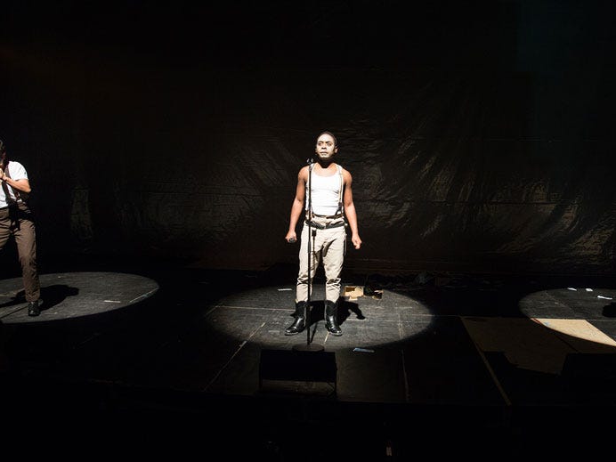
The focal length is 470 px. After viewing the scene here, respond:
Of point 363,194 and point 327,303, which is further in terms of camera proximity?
point 363,194

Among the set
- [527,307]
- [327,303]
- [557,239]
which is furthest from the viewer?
[557,239]

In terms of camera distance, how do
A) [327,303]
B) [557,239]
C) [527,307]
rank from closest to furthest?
[327,303] < [527,307] < [557,239]

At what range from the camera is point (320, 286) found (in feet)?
22.3

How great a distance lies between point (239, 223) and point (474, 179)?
4192mm

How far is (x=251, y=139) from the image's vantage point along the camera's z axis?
27.8ft

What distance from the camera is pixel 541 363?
386 centimetres

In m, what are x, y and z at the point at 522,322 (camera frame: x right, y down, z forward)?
(2.34, 1.00, 5.07)

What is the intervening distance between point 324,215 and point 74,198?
6.54 m

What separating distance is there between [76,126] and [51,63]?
121cm

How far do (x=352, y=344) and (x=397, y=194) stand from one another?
4303mm

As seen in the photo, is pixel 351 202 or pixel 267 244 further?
pixel 267 244

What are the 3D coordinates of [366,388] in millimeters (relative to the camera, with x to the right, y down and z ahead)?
(419, 1124, 3369)

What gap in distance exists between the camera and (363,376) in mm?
3572

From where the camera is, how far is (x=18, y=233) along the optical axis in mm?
5171

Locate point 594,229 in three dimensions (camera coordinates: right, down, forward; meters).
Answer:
(4.83, -0.03, 7.78)

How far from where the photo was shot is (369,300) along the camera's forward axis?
5.99 meters

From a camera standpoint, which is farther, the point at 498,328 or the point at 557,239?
the point at 557,239

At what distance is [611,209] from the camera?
25.3 ft

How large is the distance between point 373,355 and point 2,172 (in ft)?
13.3

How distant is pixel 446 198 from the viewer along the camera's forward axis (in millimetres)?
8013

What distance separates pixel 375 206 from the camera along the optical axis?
820 cm

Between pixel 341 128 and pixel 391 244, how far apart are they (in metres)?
2.18
